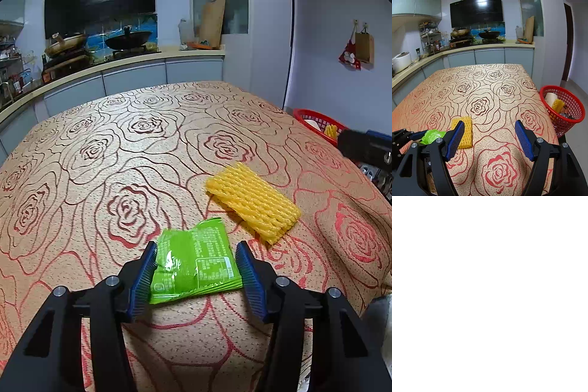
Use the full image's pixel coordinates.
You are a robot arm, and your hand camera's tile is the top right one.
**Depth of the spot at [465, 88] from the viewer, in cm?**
~36.0 cm

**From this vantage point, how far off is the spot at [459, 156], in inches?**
~5.9 in

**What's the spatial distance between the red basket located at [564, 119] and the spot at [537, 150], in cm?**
~20.7 cm

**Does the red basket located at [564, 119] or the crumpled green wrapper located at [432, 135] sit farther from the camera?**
the red basket

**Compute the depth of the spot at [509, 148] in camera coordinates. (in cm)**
~15.9 cm

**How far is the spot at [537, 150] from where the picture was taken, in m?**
~0.063 m

